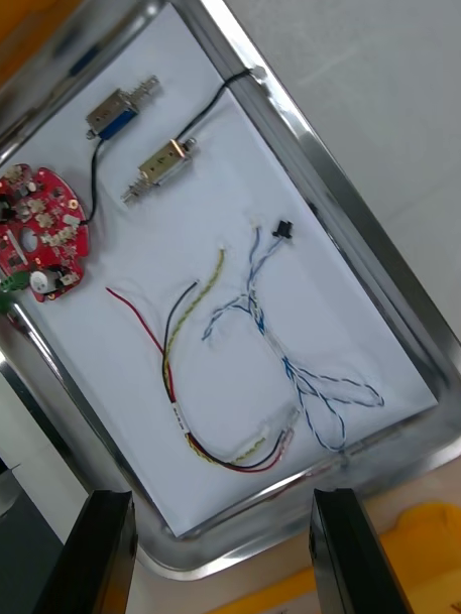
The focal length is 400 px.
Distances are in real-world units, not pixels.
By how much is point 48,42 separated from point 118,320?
0.184 m

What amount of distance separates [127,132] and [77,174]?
0.151ft

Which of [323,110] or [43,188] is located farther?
[43,188]

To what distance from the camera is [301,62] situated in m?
0.237

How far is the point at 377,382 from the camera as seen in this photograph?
0.839ft

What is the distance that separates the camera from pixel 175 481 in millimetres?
293

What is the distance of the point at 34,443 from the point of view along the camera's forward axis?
1.047 ft

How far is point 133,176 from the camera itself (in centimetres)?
26.4

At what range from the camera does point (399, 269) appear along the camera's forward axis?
21.7 cm

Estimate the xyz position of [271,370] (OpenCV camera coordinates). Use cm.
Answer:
(2.8, 4.3, 26.7)

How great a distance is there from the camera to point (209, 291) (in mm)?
267

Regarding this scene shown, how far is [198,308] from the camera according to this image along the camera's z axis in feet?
0.885

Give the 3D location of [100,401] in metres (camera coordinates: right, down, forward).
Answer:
(-0.097, 0.071, 0.296)

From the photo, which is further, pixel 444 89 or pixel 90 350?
pixel 90 350

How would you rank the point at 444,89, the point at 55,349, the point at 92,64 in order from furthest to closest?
1. the point at 55,349
2. the point at 92,64
3. the point at 444,89

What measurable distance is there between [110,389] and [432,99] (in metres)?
0.280

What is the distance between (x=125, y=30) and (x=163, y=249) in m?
0.138

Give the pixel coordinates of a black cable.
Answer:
[218,98]
